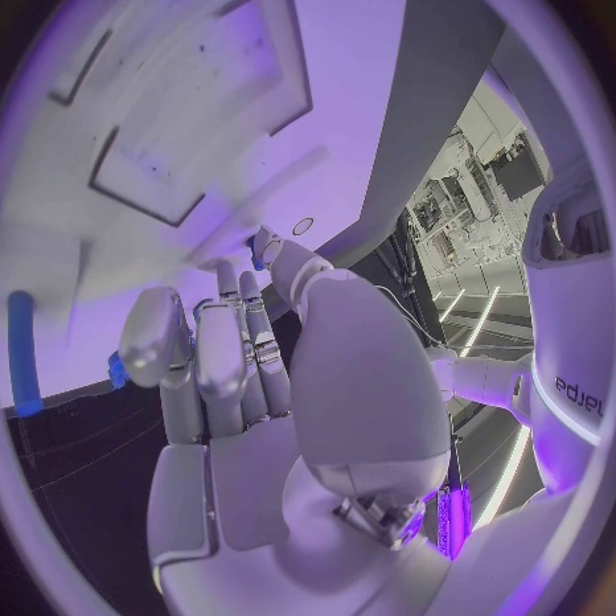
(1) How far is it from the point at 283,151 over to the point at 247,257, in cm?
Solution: roughly 8.8 cm
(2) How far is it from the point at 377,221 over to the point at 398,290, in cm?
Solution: roughly 39.1 cm
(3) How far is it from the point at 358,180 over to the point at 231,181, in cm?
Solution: roughly 12.8 cm
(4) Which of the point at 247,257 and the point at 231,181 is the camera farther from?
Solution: the point at 247,257
